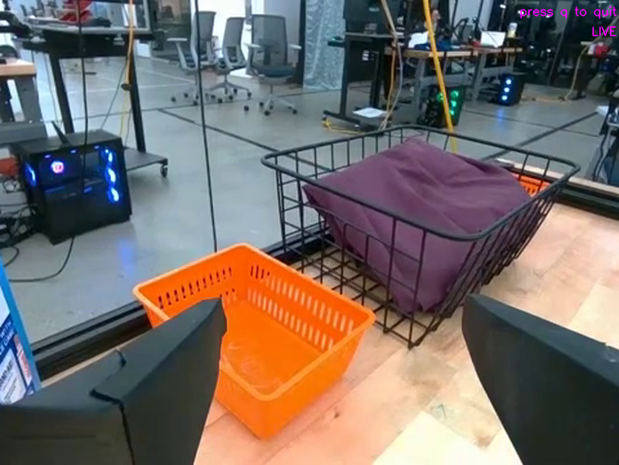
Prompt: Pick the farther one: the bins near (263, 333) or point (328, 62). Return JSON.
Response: {"result": "point (328, 62)"}

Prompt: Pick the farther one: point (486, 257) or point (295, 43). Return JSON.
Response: {"result": "point (295, 43)"}

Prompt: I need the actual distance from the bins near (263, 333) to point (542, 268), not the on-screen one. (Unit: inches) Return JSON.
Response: {"result_in": 13.4}

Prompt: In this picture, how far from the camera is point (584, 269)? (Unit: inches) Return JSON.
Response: {"result_in": 19.4}

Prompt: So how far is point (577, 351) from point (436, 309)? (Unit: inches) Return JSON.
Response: {"result_in": 13.0}

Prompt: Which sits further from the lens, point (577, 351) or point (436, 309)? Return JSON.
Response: {"result": "point (436, 309)"}

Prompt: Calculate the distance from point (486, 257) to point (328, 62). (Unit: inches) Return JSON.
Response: {"result_in": 186.3}

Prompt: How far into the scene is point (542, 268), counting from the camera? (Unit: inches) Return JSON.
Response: {"result_in": 19.1}

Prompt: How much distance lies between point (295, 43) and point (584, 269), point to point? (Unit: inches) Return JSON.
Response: {"result_in": 187.3}

